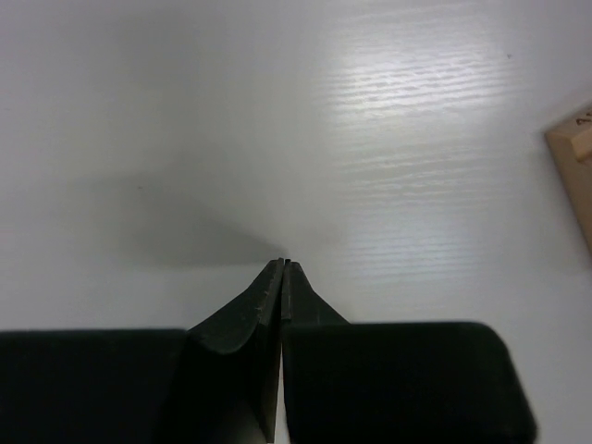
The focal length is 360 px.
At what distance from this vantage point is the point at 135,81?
0.431ft

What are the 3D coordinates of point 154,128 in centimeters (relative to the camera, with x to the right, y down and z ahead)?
(-5.5, -3.6, 13.7)

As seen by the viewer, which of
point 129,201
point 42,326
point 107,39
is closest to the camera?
point 107,39

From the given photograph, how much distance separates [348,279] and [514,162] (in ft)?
0.273

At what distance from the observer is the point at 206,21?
12.4cm

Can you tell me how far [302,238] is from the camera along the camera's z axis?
6.09 inches

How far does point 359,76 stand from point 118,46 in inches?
3.40

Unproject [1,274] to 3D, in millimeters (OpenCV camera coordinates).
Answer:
(-133, 23, 160)

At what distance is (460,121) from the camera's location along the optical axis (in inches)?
5.41

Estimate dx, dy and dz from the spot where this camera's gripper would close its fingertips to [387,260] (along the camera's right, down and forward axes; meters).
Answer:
(0.045, -0.002, 0.010)

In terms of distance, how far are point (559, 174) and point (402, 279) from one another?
0.076 m

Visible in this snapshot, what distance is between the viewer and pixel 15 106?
0.134 m

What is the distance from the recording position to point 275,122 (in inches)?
5.39

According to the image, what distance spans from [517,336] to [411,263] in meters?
0.069

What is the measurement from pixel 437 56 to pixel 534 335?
0.139m

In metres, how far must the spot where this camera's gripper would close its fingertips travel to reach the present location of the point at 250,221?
0.024

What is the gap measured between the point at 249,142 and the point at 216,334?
84 millimetres

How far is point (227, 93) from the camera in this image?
0.133m

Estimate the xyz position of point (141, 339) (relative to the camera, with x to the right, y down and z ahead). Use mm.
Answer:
(-15, 11, 33)

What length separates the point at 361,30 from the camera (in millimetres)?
126

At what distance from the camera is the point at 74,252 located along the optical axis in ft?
0.512

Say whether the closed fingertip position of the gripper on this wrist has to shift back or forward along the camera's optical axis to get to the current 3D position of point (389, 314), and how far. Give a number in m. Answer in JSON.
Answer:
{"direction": "forward", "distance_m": 0.020}

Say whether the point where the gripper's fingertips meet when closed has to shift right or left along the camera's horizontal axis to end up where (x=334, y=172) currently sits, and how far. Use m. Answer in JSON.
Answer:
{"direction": "right", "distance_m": 0.021}

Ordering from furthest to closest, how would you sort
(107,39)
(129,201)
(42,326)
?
(42,326) > (129,201) > (107,39)

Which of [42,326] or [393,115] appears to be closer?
[393,115]

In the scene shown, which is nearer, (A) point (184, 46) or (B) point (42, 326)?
(A) point (184, 46)
